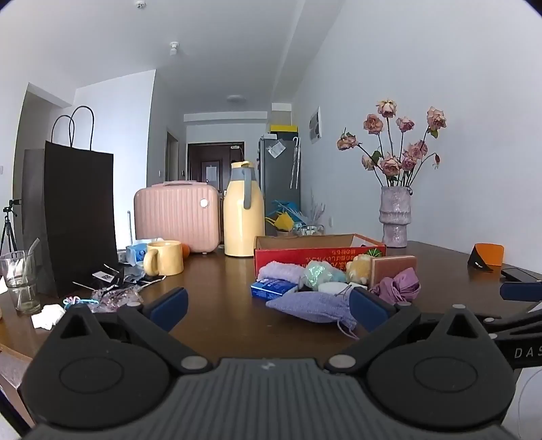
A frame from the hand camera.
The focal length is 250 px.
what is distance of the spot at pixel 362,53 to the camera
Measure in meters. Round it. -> roughly 1.35 m
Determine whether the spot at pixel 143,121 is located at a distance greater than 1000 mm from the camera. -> yes
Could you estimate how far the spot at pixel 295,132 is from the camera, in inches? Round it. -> roughly 137 in
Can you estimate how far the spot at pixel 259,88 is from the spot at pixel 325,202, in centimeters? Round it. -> roughly 226 cm
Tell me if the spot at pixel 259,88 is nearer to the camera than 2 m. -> no
